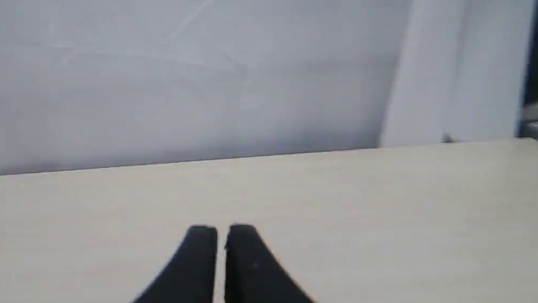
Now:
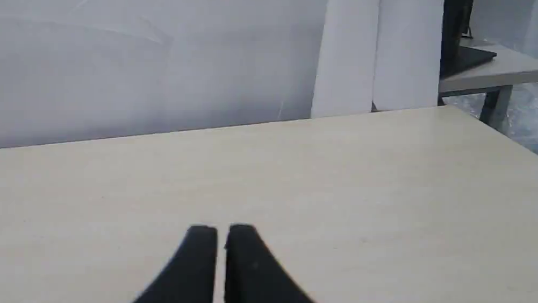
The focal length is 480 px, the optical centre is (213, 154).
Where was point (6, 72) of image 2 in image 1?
[95, 100]
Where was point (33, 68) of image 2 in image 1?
[119, 97]
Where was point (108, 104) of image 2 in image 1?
[184, 129]
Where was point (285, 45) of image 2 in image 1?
[356, 77]
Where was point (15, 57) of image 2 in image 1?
[104, 87]
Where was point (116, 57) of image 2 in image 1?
[193, 88]
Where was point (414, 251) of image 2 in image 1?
[478, 302]
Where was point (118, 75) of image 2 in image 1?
[194, 104]
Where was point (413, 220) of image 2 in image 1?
[480, 268]
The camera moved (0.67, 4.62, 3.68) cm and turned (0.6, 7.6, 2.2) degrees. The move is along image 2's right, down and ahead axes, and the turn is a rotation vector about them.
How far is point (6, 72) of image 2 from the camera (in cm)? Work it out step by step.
Match in image 1: (95, 100)
Lens distortion: small
Without the rotation = (95, 100) rotated by (-0.6, -7.6, -2.2) degrees = (23, 109)
Disparity in y = 109 - 72 = 37 px
Pixels from centre = 109 - 154 = -45 px
Depth = (focal length * move down - pixels from centre * move ahead) / disparity = (480 * 4.62 - (-45) * 3.68) / 37 = (2217.6 - (-165.6)) / 37 = 2383.2 / 37 = 64.4 cm
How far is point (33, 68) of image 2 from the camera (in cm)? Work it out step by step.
Match in image 1: (119, 97)
Lens distortion: small
Without the rotation = (119, 97) rotated by (-0.6, -7.6, -2.2) degrees = (49, 105)
Disparity in y = 105 - 68 = 37 px
Pixels from centre = 105 - 154 = -49 px
Depth = (focal length * move down - pixels from centre * move ahead) / disparity = (480 * 4.62 - (-49) * 3.68) / 37 = (2217.6 - (-180.32)) / 37 = 2397.92 / 37 = 64.8 cm
